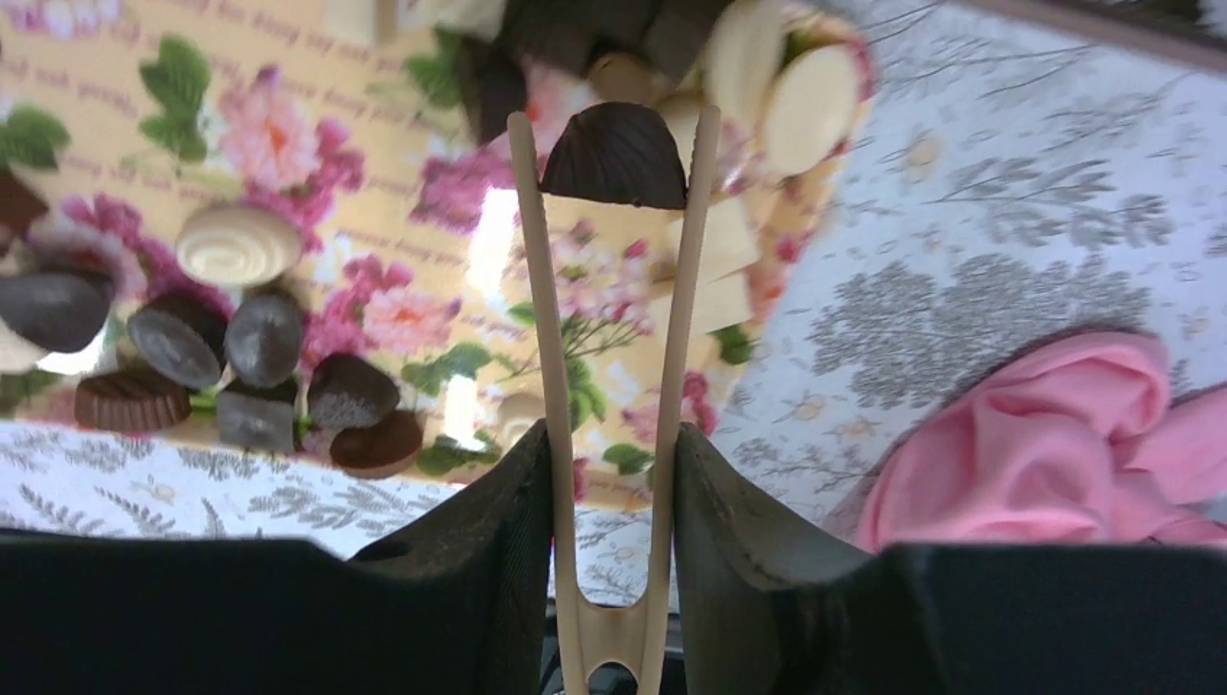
For the slowest grab of the floral tray at x=185, y=104, should the gripper parked at the left or right edge of the picture be used?

Right

To tow the floral tray at x=185, y=104 closer to the centre of the photo, which side of it should the rope be tied to, right or left?

Right

